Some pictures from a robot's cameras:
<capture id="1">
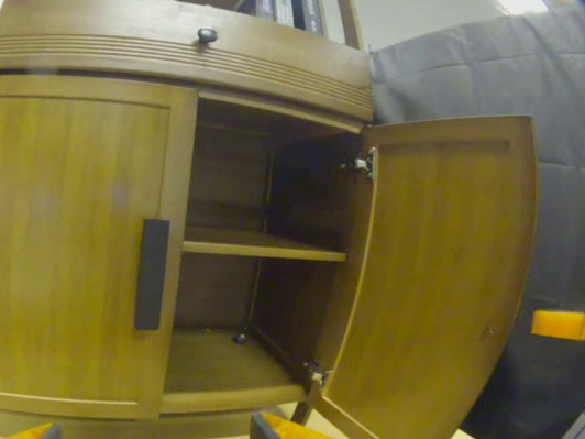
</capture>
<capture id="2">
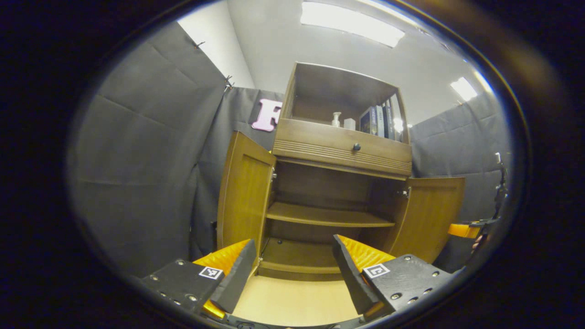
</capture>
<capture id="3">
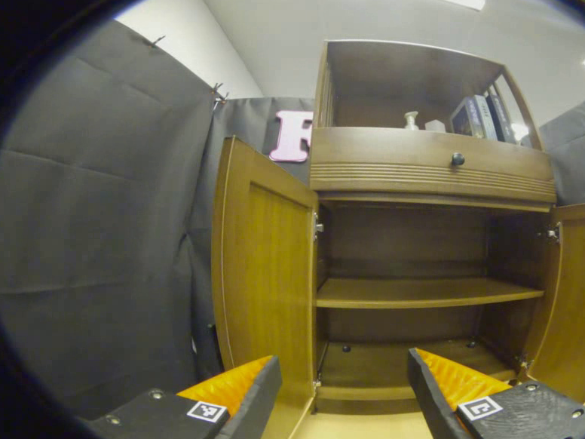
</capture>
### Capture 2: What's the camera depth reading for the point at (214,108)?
approximately 97.4 cm

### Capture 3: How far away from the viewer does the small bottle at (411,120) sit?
approximately 65.1 cm

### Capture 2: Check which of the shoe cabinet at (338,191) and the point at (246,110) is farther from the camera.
the point at (246,110)

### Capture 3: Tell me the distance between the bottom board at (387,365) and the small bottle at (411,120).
approximately 89.7 cm

